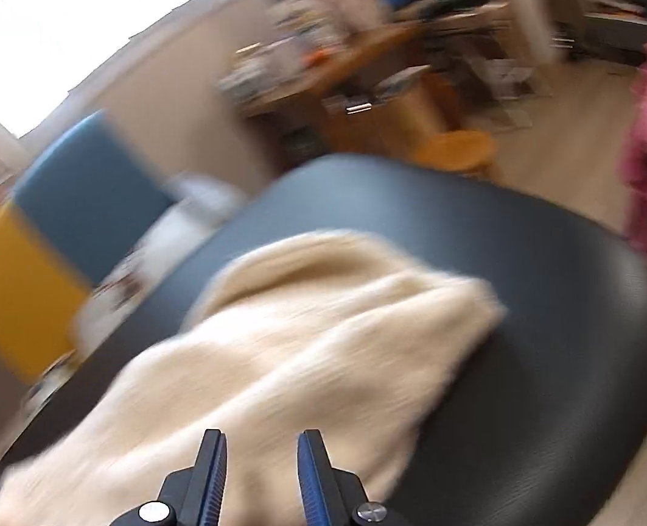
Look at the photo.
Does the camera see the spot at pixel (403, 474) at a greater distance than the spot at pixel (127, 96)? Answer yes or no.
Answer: no
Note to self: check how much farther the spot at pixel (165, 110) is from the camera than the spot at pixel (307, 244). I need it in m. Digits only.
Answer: 0.949
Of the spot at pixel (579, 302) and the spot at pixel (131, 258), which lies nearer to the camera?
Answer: spot at pixel (579, 302)
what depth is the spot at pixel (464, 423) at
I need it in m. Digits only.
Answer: 0.185
